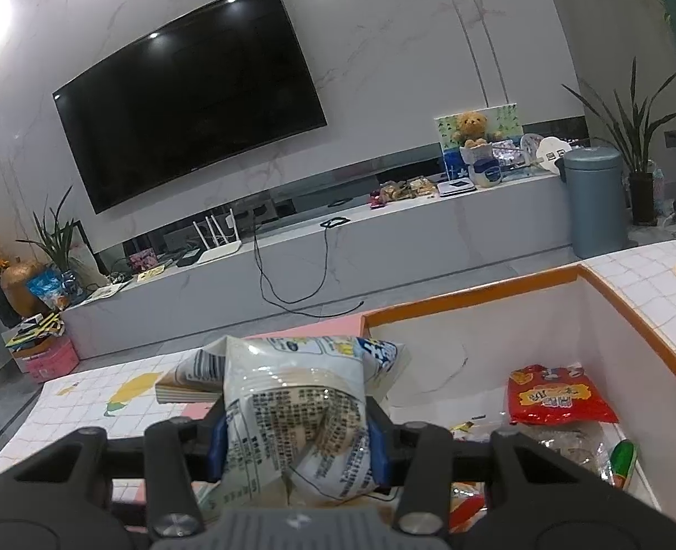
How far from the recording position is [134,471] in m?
0.080

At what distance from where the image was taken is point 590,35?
55.31 inches

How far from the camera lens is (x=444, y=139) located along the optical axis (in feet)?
5.400

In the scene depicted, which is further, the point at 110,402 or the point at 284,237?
the point at 284,237

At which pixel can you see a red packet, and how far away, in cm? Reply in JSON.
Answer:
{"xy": [556, 399], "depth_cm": 28.5}

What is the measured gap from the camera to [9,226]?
190.8cm

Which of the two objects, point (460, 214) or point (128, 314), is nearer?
point (460, 214)

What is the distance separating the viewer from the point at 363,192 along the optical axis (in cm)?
183.6

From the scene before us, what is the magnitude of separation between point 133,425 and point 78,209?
5.959 feet

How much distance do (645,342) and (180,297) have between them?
68.28 inches

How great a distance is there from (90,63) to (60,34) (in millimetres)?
293

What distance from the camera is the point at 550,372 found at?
33.8 centimetres

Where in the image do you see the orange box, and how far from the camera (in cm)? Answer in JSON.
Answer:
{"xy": [473, 293], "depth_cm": 34.3}

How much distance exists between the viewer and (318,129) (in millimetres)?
1674

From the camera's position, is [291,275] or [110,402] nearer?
[110,402]

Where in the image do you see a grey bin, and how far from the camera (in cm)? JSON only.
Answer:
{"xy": [592, 198], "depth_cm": 125.9}

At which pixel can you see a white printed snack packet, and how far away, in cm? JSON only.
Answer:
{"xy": [295, 404], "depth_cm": 10.9}

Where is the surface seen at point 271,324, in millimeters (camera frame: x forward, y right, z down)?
(1655, -265, 198)

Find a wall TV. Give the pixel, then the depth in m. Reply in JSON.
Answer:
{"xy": [190, 93], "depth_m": 1.553}

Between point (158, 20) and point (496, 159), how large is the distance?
5.167 ft

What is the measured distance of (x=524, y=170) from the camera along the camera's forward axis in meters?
1.519

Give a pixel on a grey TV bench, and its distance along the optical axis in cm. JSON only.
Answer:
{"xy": [362, 243], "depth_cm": 157.9}

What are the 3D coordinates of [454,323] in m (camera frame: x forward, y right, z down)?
(0.353, 0.102, 0.041)
